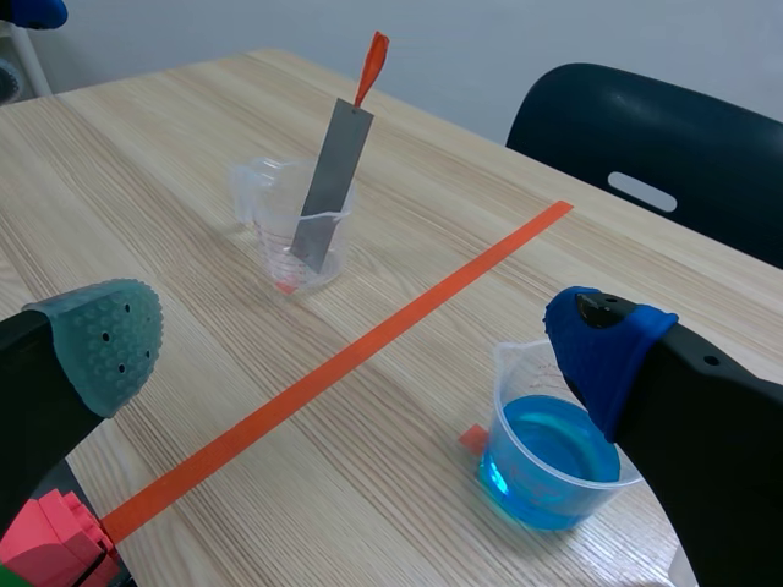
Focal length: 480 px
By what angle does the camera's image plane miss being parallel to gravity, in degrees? 44 degrees
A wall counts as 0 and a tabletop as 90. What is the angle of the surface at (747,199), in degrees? 12 degrees
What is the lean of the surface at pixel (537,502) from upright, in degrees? 1 degree
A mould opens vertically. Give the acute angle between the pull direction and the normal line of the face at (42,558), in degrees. 69 degrees
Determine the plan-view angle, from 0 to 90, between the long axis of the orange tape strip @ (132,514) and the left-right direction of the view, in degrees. 45 degrees
